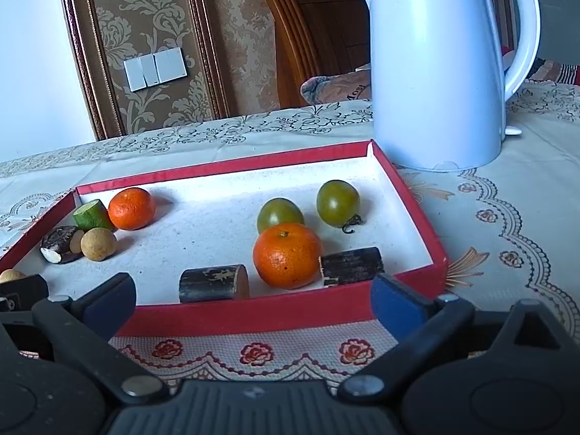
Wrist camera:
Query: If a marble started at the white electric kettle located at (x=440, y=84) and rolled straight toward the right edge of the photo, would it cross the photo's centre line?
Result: no
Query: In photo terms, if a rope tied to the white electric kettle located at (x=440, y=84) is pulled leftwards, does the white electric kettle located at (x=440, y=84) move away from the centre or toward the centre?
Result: toward the centre
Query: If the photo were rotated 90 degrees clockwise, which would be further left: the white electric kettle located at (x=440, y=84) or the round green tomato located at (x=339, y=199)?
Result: the round green tomato
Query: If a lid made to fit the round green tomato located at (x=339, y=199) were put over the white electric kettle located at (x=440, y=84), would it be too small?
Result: yes
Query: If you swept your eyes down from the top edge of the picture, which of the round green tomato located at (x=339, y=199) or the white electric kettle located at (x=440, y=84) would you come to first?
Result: the white electric kettle
